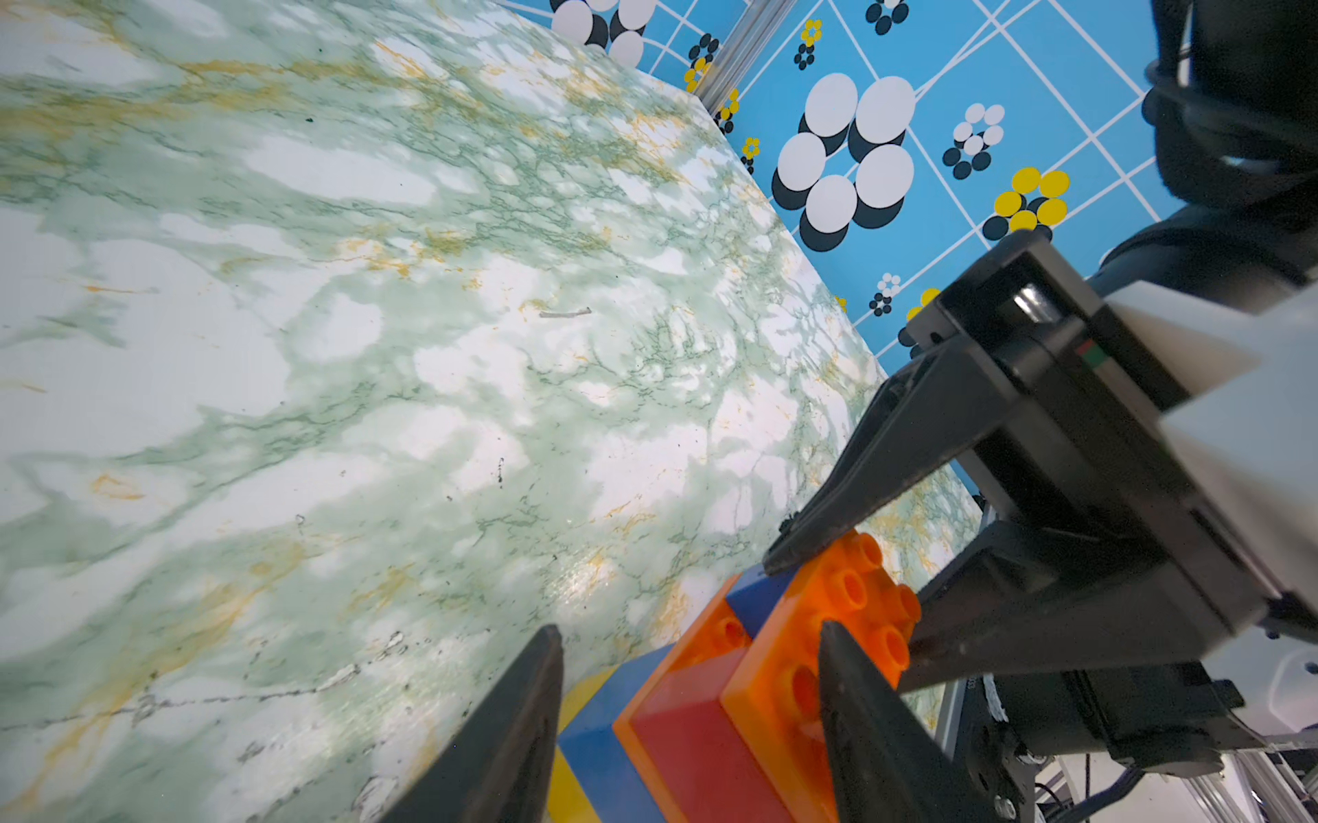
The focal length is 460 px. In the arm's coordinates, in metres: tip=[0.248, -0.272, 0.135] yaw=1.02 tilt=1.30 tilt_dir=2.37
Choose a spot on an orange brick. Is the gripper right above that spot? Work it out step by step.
Orange brick: at (784, 677)
Going straight down, the gripper lands at: (476, 732)
Offset right in the image ≈ 0.024 m
Offset up in the image ≈ -0.003 m
Image right, in the arm's axes = (cos(yaw), sin(yaw)) = (cos(1.02), sin(1.02)) = (0.523, 0.852)
Image up, in the arm's axes = (-sin(yaw), cos(yaw)) = (-0.852, 0.523)
Move = offset right * image right + offset up * image up = 0.024 * (0.523, 0.852) + (-0.003) * (-0.852, 0.523) = (0.015, 0.019) m
Target = tip + move = (0.248, -0.272) + (0.015, 0.019) = (0.263, -0.253) m
Length of the move = sqrt(0.015^2 + 0.019^2) = 0.024 m
Lined up (within 0.02 m)? 0.024 >= 0.02, so no
